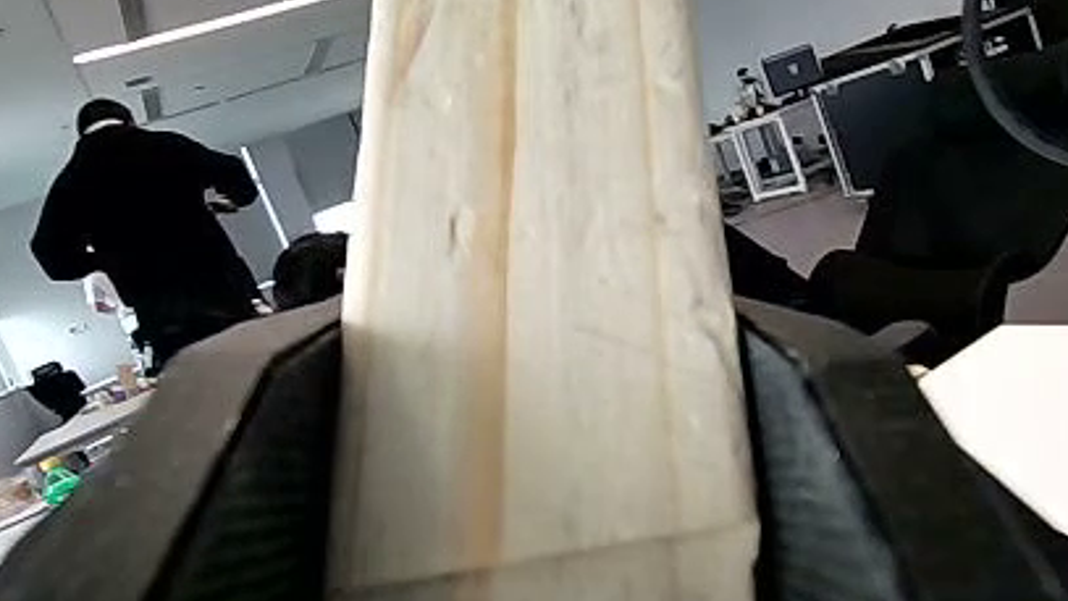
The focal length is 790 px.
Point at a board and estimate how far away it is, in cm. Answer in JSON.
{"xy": [547, 531], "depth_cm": 7.2}
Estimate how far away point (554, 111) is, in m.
0.090
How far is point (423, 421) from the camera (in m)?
0.077
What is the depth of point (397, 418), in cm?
7.7
